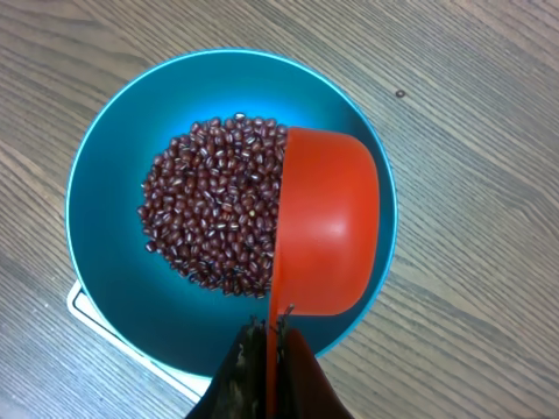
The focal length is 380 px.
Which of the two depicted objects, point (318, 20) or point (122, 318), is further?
point (318, 20)

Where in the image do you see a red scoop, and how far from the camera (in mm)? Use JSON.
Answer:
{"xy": [328, 221], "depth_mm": 102}

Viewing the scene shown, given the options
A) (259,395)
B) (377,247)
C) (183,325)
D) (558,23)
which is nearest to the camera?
(259,395)

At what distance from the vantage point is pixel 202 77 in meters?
0.20

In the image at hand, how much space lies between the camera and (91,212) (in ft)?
0.67

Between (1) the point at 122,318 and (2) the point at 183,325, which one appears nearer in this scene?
(1) the point at 122,318

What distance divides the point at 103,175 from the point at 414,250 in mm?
220

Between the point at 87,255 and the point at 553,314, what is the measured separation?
32.6cm

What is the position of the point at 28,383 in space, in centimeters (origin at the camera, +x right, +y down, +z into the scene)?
(-20.2, 14.0, 30.1)

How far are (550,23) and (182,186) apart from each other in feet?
0.96

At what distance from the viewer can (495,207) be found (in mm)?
283

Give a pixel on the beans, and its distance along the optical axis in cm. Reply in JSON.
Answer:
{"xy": [213, 198], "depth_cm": 23.7}

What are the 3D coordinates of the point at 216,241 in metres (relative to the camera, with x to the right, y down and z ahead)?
(-0.040, 0.020, 0.240)

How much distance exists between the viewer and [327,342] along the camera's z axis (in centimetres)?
19.0

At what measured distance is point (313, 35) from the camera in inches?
11.15

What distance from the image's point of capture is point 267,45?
0.934 feet

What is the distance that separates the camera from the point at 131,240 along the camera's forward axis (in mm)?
230

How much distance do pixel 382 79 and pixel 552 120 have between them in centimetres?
13.1

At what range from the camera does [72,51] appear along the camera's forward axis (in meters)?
0.29
